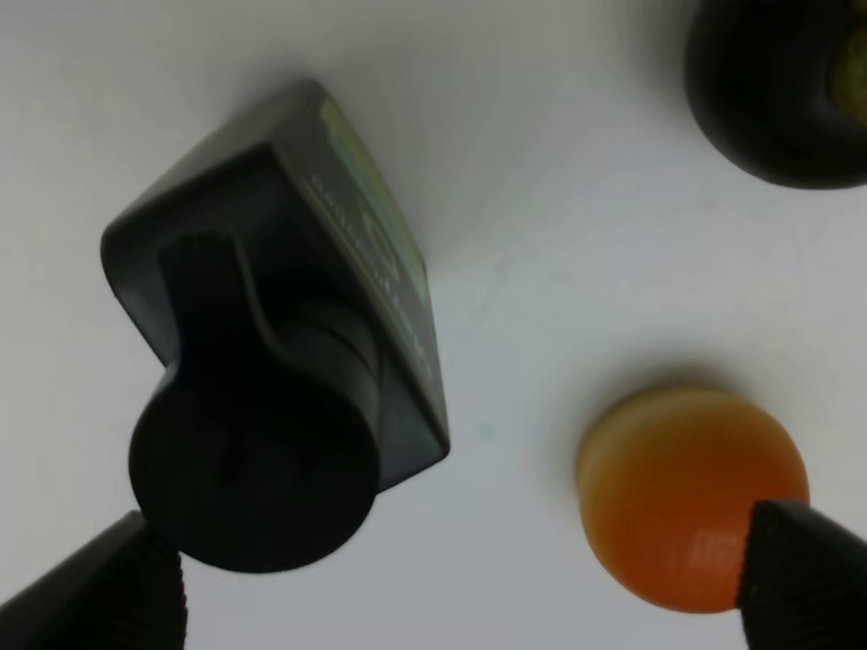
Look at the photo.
Operator: Scanning this image left to right, as in English, would you reach the red-orange fruit @ [684, 494] before or after the centre?
Robot: After.
Operator: With only leftward moves allowed in the camera's view, which of the red-orange fruit @ [684, 494] or the bottle @ [291, 290] should be moved to close the gap between them?
Robot: The red-orange fruit.
Operator: In a depth visualization where nearer surfaces are drawn brighter, which would appear darker, the bottle @ [291, 290] or the red-orange fruit @ [684, 494]?
Robot: The red-orange fruit.
Operator: If a horizontal line sweeps up the photo from its bottom edge, which would it touch first, the bottle @ [291, 290] or the red-orange fruit @ [684, 494]?
Robot: The red-orange fruit.
Operator: If an editor dragged the two together until they overlapped, respecting occlusion by depth, which of the bottle @ [291, 290] or the red-orange fruit @ [684, 494] would get covered?
Robot: The red-orange fruit.
